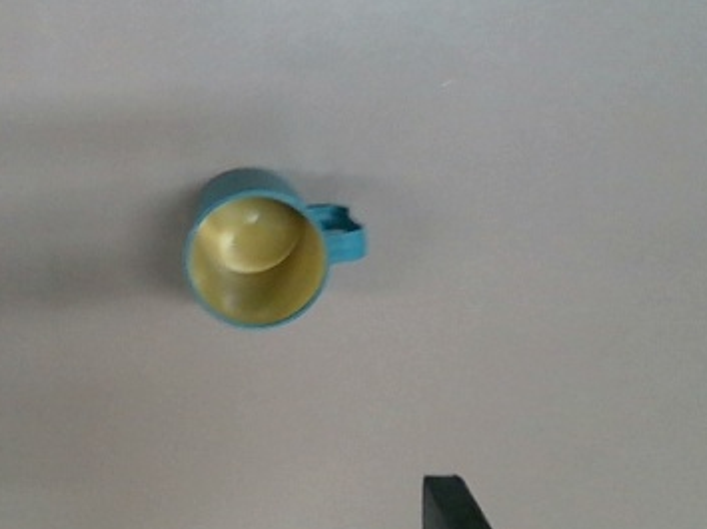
(1) Give me the depth of the scale. Use a full sentence.
Solution: This image doesn't seem to have a scale in it.
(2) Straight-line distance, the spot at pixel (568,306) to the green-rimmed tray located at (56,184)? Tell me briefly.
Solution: There isn't a green-rimmed tray in this view.
(3) What's the distance to the cup from the camera position? Tell me briefly.
Solution: Depth: 50.1 centimeters.
(4) At what distance from the camera does the spot at pixel (378,46) appear? Tell me briefly.
Solution: It's 49.5 centimeters away.
(5) Does the gap between the lens and the spot at pixel (478,82) exceed 27 centimeters? (Y/N)
Solution: Y.
